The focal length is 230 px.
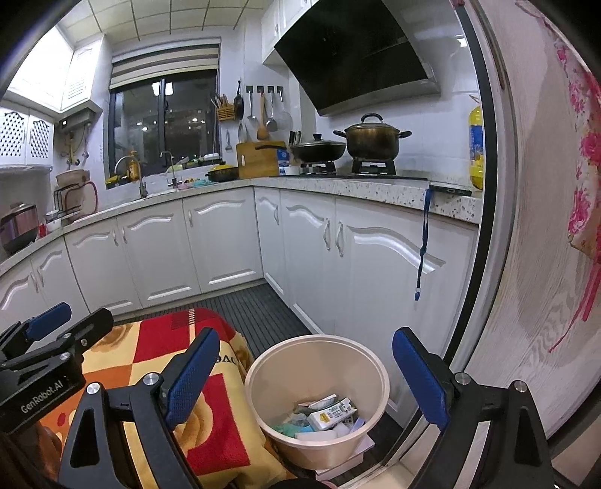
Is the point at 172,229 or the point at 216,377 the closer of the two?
the point at 216,377

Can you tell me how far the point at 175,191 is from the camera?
4.015 feet

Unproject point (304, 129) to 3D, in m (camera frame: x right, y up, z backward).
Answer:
(0.018, 1.055, -1.559)

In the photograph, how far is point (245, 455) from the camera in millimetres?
203

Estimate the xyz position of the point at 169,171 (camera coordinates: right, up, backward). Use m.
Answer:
(-1.098, 0.786, -1.576)

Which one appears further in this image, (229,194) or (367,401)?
(229,194)

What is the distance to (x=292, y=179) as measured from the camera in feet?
2.764

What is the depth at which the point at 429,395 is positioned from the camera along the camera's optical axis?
0.074 m

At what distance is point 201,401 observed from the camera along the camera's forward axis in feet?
0.887

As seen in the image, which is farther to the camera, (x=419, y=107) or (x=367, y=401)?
(x=419, y=107)

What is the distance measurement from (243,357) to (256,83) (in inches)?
75.06

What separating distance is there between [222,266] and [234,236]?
226mm

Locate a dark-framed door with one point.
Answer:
(486, 144)

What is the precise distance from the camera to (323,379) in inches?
20.95

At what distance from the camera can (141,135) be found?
1451mm

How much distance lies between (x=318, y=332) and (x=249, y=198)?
958 millimetres

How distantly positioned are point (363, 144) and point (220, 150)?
1.472 m

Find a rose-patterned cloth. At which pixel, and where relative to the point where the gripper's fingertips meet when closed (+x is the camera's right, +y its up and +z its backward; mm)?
(158, 339), offset (-298, -113, -266)

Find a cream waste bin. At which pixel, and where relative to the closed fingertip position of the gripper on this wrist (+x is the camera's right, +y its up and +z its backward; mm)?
(263, 380), offset (-82, -201, -310)

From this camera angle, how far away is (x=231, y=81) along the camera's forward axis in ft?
4.745
